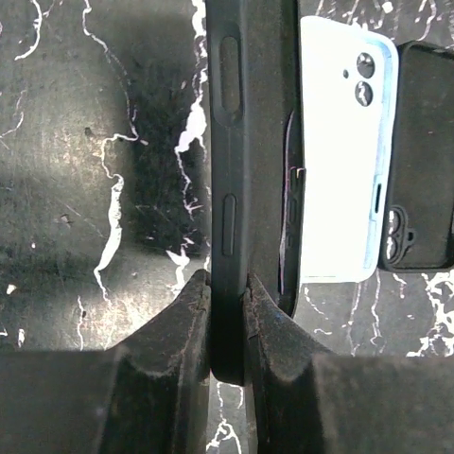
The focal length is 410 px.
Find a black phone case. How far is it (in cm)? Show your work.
Position in the image: (427, 180)
Opposite edges: (419, 272), (439, 48)
Apparent size = √((439 − 419)² + (272 − 48)²) = 225 px
Real size ≈ 15.4 cm
Distance from the camera = focal length × real size ÷ apparent size = 410 × 15.4 ÷ 225 = 28.1 cm
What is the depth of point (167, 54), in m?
0.21
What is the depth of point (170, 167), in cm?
21.3
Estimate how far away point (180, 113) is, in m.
0.21
